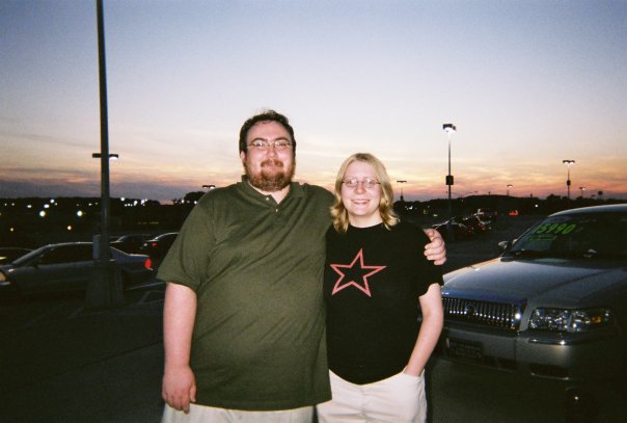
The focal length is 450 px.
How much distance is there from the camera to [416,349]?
2.25 metres

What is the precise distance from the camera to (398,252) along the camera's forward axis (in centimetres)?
233

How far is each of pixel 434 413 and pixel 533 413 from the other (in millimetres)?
872

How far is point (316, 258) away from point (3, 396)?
4.35 m

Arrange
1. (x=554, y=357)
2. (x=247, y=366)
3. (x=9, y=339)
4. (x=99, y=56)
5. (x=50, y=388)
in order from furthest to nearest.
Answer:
(x=99, y=56), (x=9, y=339), (x=50, y=388), (x=554, y=357), (x=247, y=366)

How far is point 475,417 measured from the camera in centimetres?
396

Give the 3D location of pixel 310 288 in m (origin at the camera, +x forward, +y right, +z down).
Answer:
(2.22, -0.01, 0.38)

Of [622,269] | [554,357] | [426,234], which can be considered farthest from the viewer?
[622,269]

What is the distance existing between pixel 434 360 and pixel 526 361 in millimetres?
2133

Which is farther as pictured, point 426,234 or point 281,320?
point 426,234

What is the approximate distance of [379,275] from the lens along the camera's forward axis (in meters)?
2.29

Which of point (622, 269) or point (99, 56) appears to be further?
point (99, 56)

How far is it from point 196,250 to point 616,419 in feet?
12.6

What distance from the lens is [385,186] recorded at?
252cm

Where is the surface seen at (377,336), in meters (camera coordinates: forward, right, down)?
(2.26, 0.32, 0.62)

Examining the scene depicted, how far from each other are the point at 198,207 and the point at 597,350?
10.5ft

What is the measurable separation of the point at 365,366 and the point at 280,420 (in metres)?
0.49

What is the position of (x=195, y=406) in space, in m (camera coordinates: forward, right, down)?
(2.12, -0.55, 0.92)

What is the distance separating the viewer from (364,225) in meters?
2.51

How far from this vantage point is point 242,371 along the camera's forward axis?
2115 mm

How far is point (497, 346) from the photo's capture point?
368 cm

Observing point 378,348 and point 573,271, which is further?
point 573,271

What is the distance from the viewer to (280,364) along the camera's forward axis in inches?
84.0
